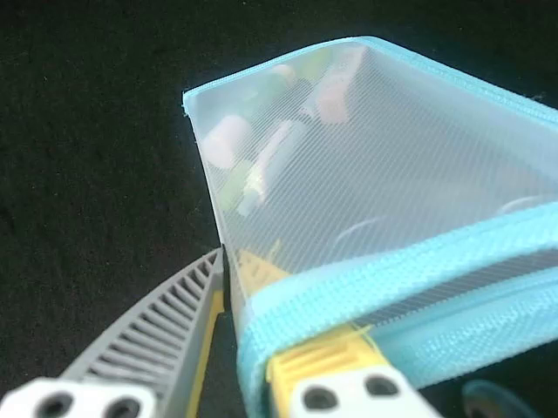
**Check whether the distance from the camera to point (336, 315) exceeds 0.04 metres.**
yes

